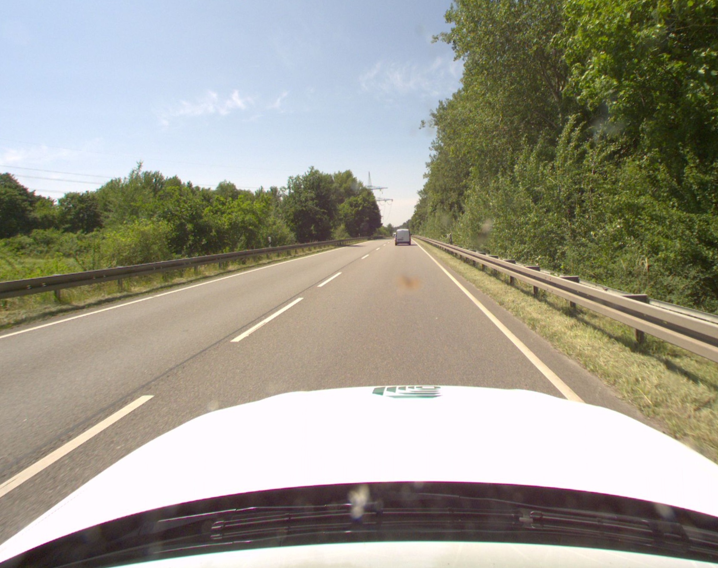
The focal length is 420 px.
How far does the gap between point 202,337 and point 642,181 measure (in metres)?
10.2

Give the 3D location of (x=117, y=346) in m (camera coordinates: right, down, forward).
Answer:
(-3.25, 0.79, 6.25)

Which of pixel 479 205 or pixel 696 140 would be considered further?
pixel 479 205

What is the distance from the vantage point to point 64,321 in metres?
8.21

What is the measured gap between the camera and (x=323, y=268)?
17.9 meters

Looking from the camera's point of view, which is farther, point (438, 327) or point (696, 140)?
point (696, 140)

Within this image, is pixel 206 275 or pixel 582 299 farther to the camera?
pixel 206 275

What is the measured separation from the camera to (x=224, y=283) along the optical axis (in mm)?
13299

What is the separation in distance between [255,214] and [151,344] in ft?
75.1

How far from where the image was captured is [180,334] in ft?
22.7

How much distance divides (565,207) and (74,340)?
46.8 ft

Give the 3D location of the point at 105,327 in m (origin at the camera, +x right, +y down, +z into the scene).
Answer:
(-4.18, 0.66, 7.64)

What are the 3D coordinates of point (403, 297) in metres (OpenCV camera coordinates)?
(1.07, 0.29, 9.73)

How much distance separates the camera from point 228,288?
1224 centimetres

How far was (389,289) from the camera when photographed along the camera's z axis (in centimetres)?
1094

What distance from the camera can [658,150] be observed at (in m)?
9.55

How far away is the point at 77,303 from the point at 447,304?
26.8 feet

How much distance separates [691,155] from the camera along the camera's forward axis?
801 cm

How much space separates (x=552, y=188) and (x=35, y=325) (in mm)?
13699

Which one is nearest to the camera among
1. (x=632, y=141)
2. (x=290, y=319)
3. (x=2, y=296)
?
(x=290, y=319)

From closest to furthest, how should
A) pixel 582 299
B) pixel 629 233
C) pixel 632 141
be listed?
pixel 582 299 < pixel 629 233 < pixel 632 141

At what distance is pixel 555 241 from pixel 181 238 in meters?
18.9

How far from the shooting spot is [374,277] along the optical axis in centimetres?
1409
